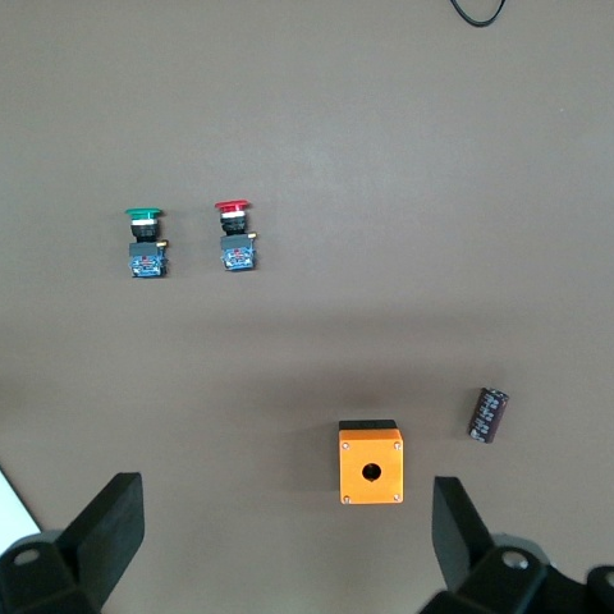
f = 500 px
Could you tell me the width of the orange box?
7.0 centimetres.
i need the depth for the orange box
56.2 centimetres.
